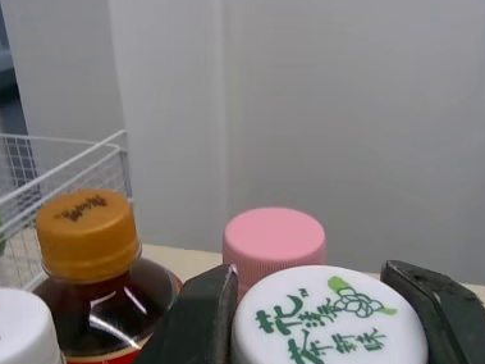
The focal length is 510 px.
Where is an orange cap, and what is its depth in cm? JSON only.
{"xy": [85, 228], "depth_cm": 15.0}
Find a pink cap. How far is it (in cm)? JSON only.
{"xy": [268, 241], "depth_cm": 13.6}
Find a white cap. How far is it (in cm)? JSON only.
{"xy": [330, 350], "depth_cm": 7.4}
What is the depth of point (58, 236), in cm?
14.8
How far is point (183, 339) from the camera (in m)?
0.067
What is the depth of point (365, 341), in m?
0.075
